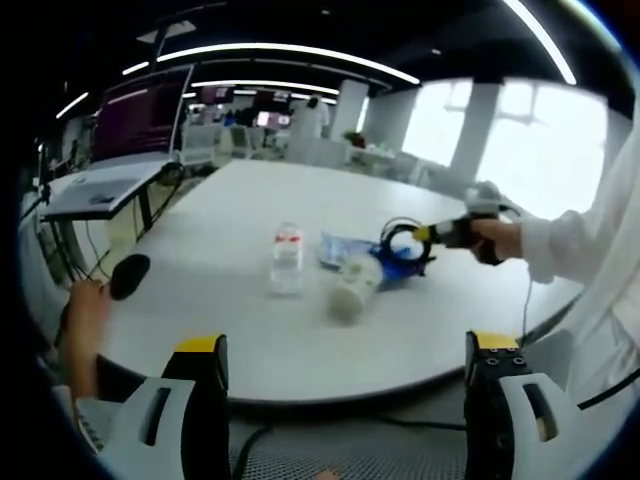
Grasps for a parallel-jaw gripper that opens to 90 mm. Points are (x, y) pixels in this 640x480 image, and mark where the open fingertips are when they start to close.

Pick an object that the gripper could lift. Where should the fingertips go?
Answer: [[332, 270], [377, 295]]

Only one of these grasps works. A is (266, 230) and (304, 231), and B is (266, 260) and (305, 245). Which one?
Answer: B

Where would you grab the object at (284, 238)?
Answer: [[268, 251], [306, 254]]

